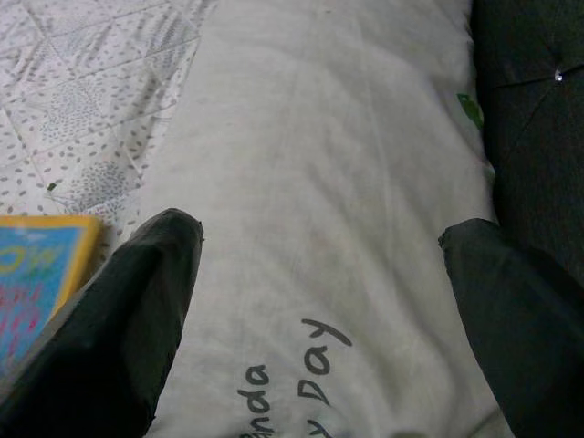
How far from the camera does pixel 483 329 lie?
84 millimetres

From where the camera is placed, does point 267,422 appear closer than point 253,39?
Yes

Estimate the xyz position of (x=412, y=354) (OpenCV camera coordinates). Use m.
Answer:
(0.076, 0.086, 0.234)

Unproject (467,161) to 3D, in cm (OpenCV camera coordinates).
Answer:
(14.2, -4.5, 30.2)

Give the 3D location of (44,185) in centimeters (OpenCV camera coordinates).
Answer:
(-29.7, -3.8, 44.5)

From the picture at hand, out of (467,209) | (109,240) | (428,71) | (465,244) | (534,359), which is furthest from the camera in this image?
(109,240)

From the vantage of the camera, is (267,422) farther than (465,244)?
Yes

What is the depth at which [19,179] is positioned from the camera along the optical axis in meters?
0.45

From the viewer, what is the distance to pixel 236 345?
25.5cm

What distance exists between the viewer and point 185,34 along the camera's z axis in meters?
0.59

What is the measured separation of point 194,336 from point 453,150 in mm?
246

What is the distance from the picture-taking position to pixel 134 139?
48.9 cm

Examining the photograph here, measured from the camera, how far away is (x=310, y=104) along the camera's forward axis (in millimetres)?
308

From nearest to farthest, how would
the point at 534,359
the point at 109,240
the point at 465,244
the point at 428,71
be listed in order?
the point at 534,359 → the point at 465,244 → the point at 428,71 → the point at 109,240

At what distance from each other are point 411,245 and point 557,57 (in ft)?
0.73

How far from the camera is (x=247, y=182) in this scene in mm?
286

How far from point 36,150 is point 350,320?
45.0 centimetres

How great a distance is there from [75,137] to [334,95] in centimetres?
35.8

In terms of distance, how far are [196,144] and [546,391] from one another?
0.30 m

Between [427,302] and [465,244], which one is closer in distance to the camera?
[465,244]

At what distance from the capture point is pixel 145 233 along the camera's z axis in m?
0.08

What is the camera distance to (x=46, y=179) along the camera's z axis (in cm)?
45.0

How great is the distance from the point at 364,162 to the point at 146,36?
1.547ft
